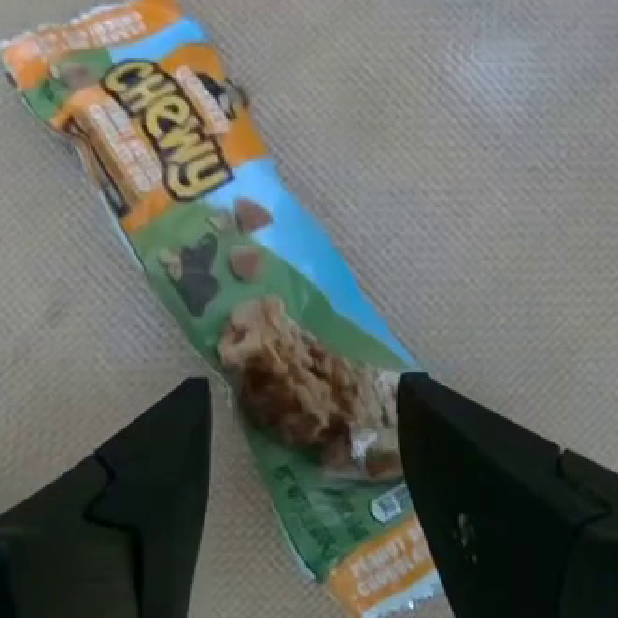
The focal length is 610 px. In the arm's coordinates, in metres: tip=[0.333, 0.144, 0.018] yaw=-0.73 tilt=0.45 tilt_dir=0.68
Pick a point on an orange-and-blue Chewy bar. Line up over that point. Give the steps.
Orange-and-blue Chewy bar: pixel (239, 299)
Going straight down, the gripper lands at: (295, 391)
Offset right in the image: about -0.010 m
Offset up in the image: about 0.018 m
Image right, in the arm's axes = (cos(yaw), sin(yaw)) = (cos(-0.73), sin(-0.73)) = (0.745, -0.667)
Image up, in the arm's axes = (-sin(yaw), cos(yaw)) = (0.667, 0.745)
Move = offset right * image right + offset up * image up = -0.010 * (0.745, -0.667) + 0.018 * (0.667, 0.745) = (0.005, 0.020) m
New position = tip + move = (0.333, 0.144) + (0.005, 0.020) = (0.338, 0.164) m
Distance to move = sqrt(0.005^2 + 0.020^2) = 0.021 m
Lined up before the move (within 0.02 m)? 0.021 >= 0.02, so no
